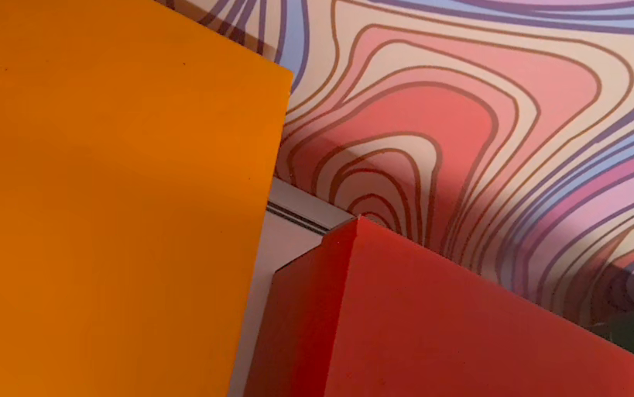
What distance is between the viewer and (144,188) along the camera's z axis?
236mm

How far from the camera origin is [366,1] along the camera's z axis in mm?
285

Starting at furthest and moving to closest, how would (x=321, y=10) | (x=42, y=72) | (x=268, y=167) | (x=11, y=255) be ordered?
(x=321, y=10) > (x=268, y=167) > (x=42, y=72) > (x=11, y=255)

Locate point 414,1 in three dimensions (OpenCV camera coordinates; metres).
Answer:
(0.052, -0.097, 0.280)

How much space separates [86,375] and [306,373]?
0.366 feet

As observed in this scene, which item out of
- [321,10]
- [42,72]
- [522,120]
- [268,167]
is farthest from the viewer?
[522,120]

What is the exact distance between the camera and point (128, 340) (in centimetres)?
21.2

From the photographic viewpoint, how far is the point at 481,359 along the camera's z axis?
300 mm

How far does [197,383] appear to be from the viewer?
219mm

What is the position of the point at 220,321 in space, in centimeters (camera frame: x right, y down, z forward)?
(-4.4, 5.2, 23.3)

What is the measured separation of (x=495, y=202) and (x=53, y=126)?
1.045 ft

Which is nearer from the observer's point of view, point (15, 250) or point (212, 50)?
point (15, 250)

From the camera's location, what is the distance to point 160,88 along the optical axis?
25.6cm

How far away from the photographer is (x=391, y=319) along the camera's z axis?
0.278m

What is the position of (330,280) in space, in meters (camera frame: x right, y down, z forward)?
(0.008, 0.043, 0.287)

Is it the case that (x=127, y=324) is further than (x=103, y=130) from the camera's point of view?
No

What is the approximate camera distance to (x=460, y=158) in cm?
37.7

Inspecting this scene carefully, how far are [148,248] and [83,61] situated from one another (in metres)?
0.087

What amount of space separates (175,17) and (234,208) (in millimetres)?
100

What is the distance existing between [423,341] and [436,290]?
1.19 inches

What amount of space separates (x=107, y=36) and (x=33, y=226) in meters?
0.094

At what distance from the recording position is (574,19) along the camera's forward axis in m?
0.271

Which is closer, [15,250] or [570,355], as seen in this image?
[15,250]
